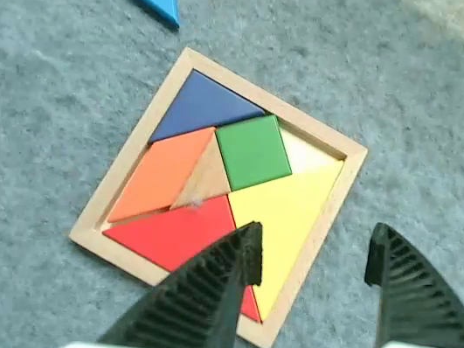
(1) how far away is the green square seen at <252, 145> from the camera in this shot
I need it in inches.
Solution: About 8.8 in.
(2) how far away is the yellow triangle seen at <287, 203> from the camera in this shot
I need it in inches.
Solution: About 8.7 in.
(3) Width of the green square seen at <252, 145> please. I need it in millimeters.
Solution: About 35 mm.
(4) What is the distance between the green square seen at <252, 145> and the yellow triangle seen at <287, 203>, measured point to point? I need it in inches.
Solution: About 1.5 in.
